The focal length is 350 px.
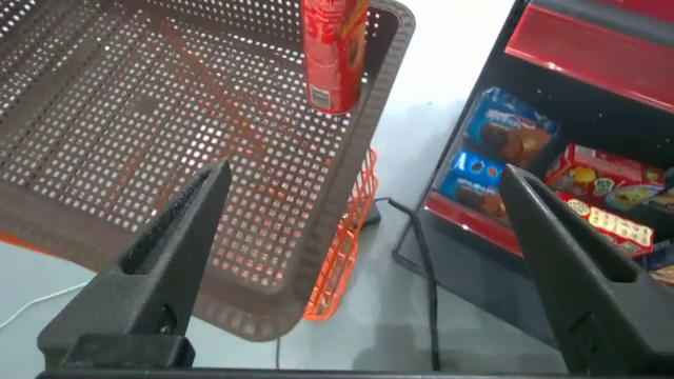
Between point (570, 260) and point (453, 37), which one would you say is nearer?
point (570, 260)

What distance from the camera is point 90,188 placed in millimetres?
368

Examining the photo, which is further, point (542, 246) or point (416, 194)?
point (416, 194)

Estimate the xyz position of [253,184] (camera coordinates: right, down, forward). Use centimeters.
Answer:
(-9.2, -1.0, 36.8)

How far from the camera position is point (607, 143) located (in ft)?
1.953

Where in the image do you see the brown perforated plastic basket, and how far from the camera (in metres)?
[126, 125], 0.397 metres

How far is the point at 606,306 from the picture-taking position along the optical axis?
76 mm

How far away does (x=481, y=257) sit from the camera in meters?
1.022

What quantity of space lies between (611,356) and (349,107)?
13.58 inches

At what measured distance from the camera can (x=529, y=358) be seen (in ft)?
3.270

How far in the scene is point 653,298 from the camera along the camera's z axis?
0.248ft

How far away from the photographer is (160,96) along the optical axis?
1.362ft

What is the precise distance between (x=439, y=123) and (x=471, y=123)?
63.0cm

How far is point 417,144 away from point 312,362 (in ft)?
2.582

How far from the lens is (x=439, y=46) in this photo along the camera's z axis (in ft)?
4.622

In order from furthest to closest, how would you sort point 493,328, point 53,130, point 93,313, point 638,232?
point 493,328 > point 638,232 > point 53,130 > point 93,313

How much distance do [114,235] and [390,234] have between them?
0.874 m

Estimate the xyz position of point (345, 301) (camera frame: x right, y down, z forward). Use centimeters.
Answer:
(1.6, 32.0, 104.6)
